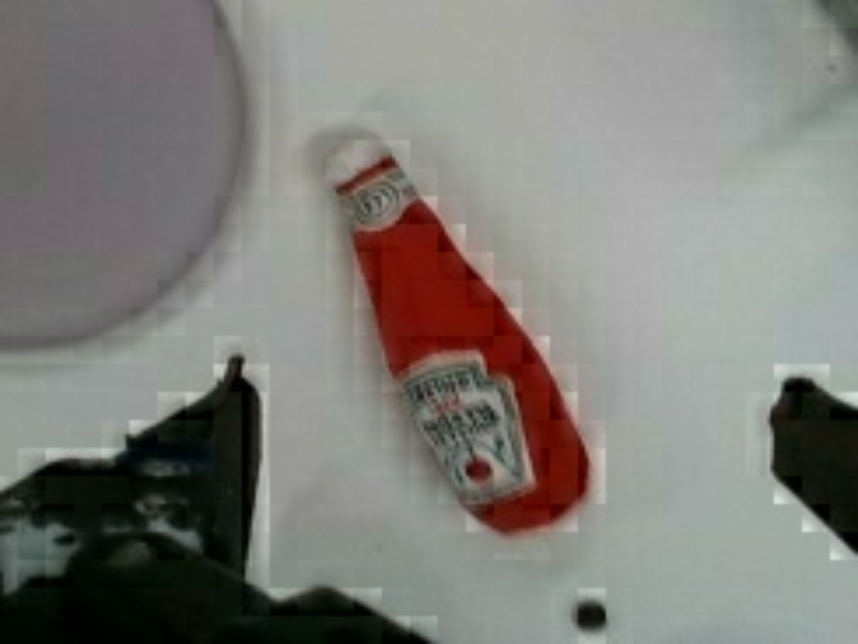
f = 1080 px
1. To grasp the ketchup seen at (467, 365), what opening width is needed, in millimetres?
approximately 59 millimetres
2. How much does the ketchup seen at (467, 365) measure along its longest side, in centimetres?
approximately 20 centimetres
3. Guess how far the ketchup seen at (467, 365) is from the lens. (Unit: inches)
approximately 20 inches
